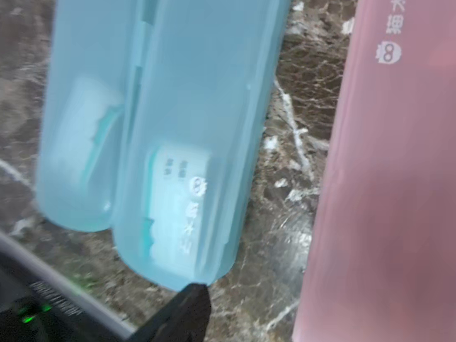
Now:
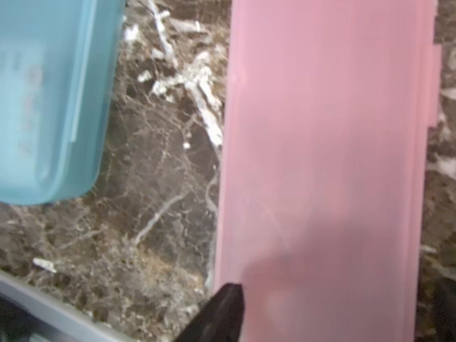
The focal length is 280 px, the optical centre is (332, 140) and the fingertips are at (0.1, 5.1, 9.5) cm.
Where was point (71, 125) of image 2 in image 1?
[225, 228]
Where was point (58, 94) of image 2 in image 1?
[215, 199]
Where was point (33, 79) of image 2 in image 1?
[197, 188]
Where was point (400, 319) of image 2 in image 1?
out of view
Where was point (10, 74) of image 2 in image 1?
[176, 180]
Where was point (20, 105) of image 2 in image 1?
[184, 208]
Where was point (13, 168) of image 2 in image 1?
[175, 260]
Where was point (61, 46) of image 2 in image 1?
[221, 158]
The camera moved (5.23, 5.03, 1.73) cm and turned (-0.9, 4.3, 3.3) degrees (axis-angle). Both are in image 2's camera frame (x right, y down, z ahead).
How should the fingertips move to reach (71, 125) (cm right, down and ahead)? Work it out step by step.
In image 1: (225, 228)
Lens distortion: small
With the camera's turn undone = (225, 228) rotated by (0.9, -4.3, -3.3) degrees = (206, 233)
Parallax in x = 206 − 71 = 135 px
Pixels from centre = 206 − 332 = -126 px
Depth = (focal length × move right − pixels from centre × move ahead) ÷ parallax = (280 × 5.23 − (-126) × 1.73) ÷ 135 = (1464.4 − (-217.98)) ÷ 135 = 1682.38 ÷ 135 = 12.5 cm
Right of the camera ≈ -11.8 cm
Down from the camera ≈ -0.6 cm
From the fingertips = (right, down, depth) − fingertips = (-11.8, -0.6, 12.5) − (0.1, 5.1, 9.5) = (-11.9, -5.7, 3.0) cm
Is that point where the fingertips would close? no
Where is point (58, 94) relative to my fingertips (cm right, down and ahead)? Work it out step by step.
In image 1: (215, 199)
Lens distortion: small
With the camera's turn undone = (215, 199) rotated by (0.9, -4.3, -3.3) degrees = (194, 204)
Parallax in x = 194 − 58 = 136 px
Pixels from centre = 194 − 332 = -138 px
Depth = (focal length × move right − pixels from centre × move ahead) ÷ parallax = (280 × 5.23 − (-138) × 1.73) ÷ 136 = (1464.4 − (-238.74)) ÷ 136 = 1703.14 ÷ 136 = 12.5 cm
Right of the camera = (x − centre x) × depth ÷ focal length = (58 − 332) × 12.5 ÷ 280 = -12.2 cm
Down from the camera = (y − centre y) × depth ÷ focal length = (94 − 140) × 12.5 ÷ 280 = -2.1 cm
From the fingertips = (right, down, depth) − fingertips = (-12.2, -2.1, 12.5) − (0.1, 5.1, 9.5) = (-12.3, -7.2, 3.0) cm
Is that point where the fingertips would close? no
